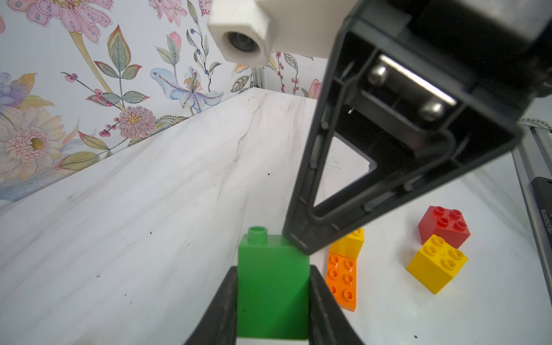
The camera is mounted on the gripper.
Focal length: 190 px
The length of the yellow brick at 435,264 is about 4.8 centimeters.
